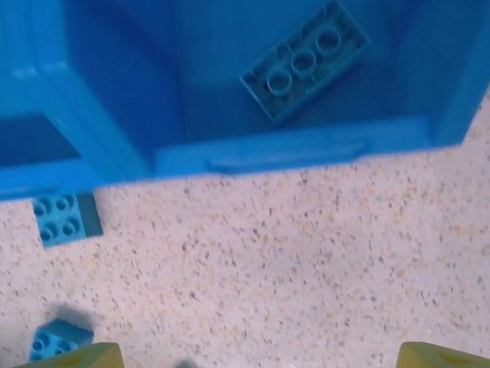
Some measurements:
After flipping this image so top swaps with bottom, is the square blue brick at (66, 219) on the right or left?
left
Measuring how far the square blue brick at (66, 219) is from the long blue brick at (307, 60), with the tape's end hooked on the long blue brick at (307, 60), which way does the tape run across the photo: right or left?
left
